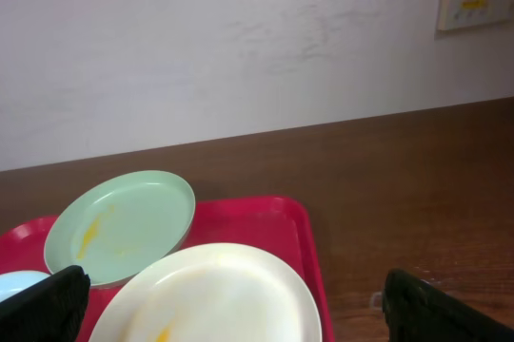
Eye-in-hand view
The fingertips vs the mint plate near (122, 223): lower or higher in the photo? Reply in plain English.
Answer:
The fingertips are lower in the photo.
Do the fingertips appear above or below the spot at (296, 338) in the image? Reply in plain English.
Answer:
The fingertips appear above the spot at (296, 338) in the image.
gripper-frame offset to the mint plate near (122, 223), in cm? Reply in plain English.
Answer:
It's 14.7 centimetres to the left, 16.1 centimetres down and 26.5 centimetres forward in the gripper's frame.
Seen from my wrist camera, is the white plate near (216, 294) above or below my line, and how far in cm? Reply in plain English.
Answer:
15.7 centimetres down.
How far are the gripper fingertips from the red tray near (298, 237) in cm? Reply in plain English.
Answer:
Approximately 26.5 centimetres.
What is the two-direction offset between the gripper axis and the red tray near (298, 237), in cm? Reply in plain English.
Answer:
To center the red tray near (298, 237) on the tool axis, the gripper moves 7.2 centimetres to the right and 14.1 centimetres down.
